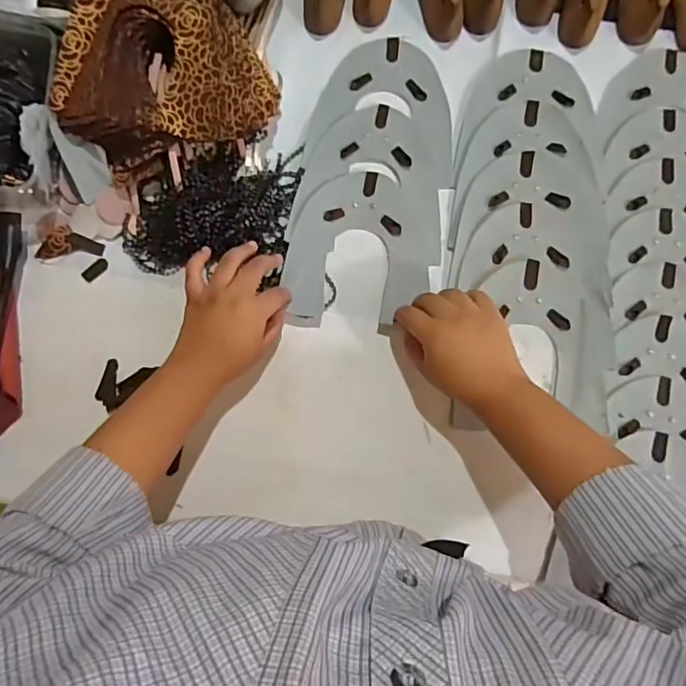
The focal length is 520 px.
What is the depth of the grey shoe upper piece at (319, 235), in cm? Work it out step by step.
Opposite edges: (285, 255), (439, 255)
True size ≈ 15.3 cm
Size in the image = 439 − 285 = 154 px
Depth = focal length × true size / size in the image = 520 × 15.3 / 154 = 51.7 cm
